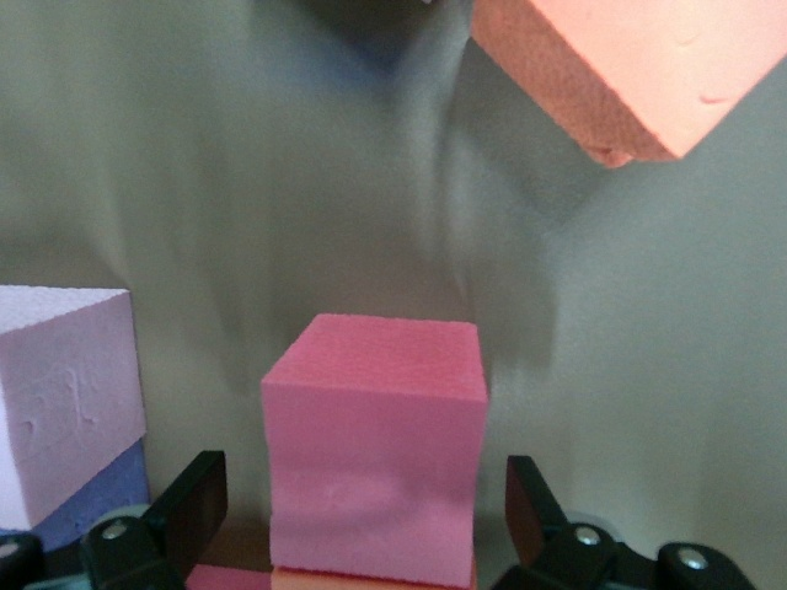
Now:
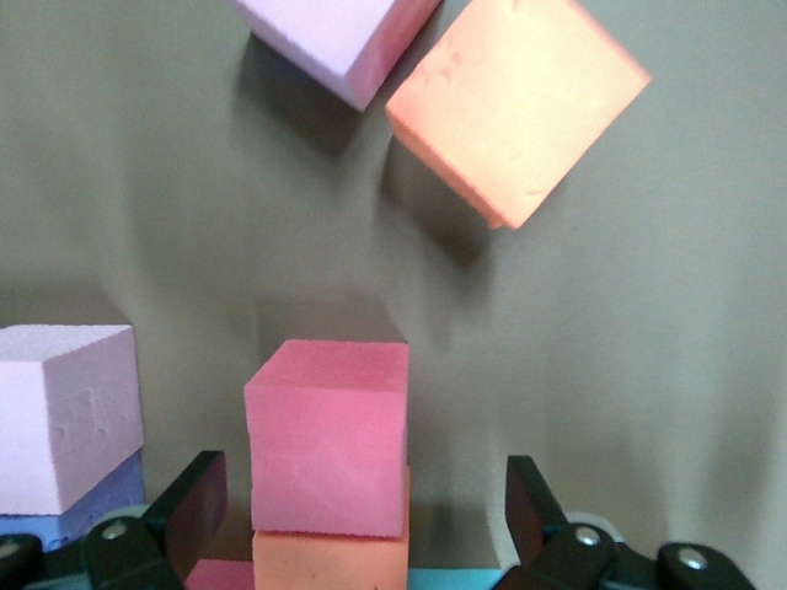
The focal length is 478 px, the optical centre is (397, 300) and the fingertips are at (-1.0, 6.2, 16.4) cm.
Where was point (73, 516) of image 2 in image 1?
[50, 529]
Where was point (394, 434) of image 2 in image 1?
[466, 452]
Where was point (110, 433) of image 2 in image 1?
[99, 423]
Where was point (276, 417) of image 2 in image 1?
[304, 424]
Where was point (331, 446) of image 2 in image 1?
[377, 465]
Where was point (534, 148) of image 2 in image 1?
[723, 23]
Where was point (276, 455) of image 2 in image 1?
[303, 473]
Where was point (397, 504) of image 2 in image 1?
[466, 544]
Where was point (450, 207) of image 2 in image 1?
[544, 139]
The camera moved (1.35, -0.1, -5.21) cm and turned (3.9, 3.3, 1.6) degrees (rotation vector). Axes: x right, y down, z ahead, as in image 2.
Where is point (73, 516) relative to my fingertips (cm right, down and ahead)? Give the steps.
Same point in image 1: (50, 529)
Lens distortion: small
Without the rotation = (50, 529) rotated by (-3.9, -3.3, -1.6) degrees = (-1, 593)
Parallax in y = 593 - 516 = 77 px
Pixels from centre = 593 - 300 = 293 px
Depth = (focal length × move down - pixels from centre × move ahead) / parallax = (478 × (-0.1) - 293 × (-5.21)) / 77 = (-47.8 - (-1526.53)) / 77 = 1478.73 / 77 = 19.2 cm
Right of the camera ≈ -13.2 cm
Down from the camera ≈ 8.8 cm
From the fingertips = (right, down, depth) - fingertips = (-13.2, 8.8, 19.2) - (-1.0, 6.2, 16.4) = (-12.2, 2.6, 2.8) cm
Between the fingers? no
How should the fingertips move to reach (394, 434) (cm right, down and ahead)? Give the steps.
Same point in image 1: (466, 452)
Lens distortion: small
Without the rotation = (466, 452) rotated by (-3.9, -3.3, -1.6) degrees = (444, 486)
Parallax in y = 486 - 434 = 52 px
Pixels from centre = 486 - 300 = 186 px
Depth = (focal length × move down - pixels from centre × move ahead) / parallax = (478 × (-0.1) - 186 × (-5.21)) / 52 = (-47.8 - (-969.06)) / 52 = 921.26 / 52 = 17.7 cm
Right of the camera = (x - centre x) × depth / focal length = (394 - 397) × 17.7 / 478 = -0.1 cm
Down from the camera = (y - centre y) × depth / focal length = (434 - 300) × 17.7 / 478 = 5.0 cm
From the fingertips = (right, down, depth) - fingertips = (-0.1, 5.0, 17.7) - (-1.0, 6.2, 16.4) = (0.9, -1.2, 1.3) cm
Between the fingers? maybe
